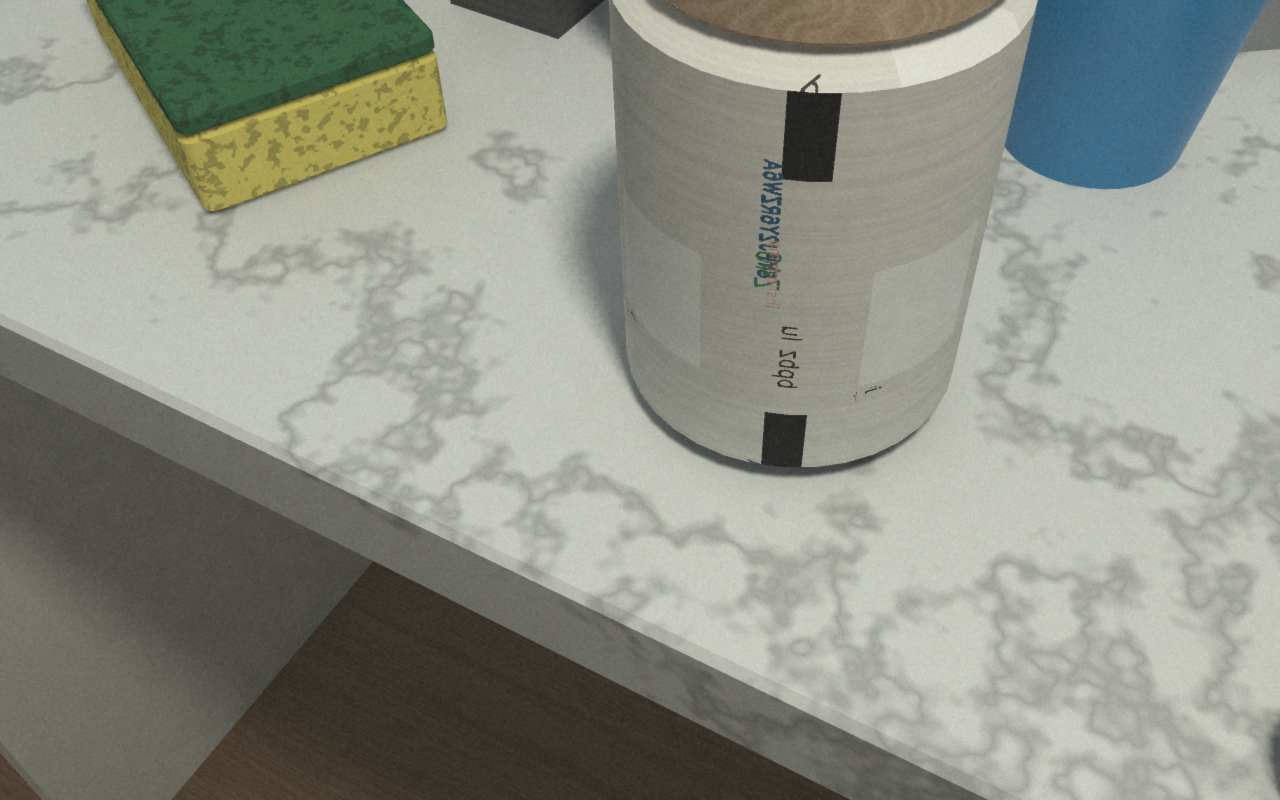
Query: i need the depth for pixel column 863, row 290
Reply in plain English.
Result: Roughly 9.1 inches from the viewpoint.
Query: what depth is pixel column 835, row 400 at
Reply in plain English.
Result: Looks like 10.0 inches.
Query: what's the gap in depth from pixel column 675, row 166 to pixel column 887, row 419
Reply in plain English.
Result: Around 1.6 inches, I think.
Query: Roughly how far is pixel column 887, row 419 from pixel column 863, row 290 in the actual scene? Reply in plain English.
Result: Roughly 1.7 inches in a straight line.
Query: Could you work out the distance between pixel column 835, row 400 and pixel column 510, row 275? Reply in plain English.
Result: My estimate is 4.1 inches.
Query: I'm trying to figure out if pixel column 559, row 111 or pixel column 853, row 228 is closer to the camera. Which? Reply in plain English.
Result: The closer one is pixel column 853, row 228.
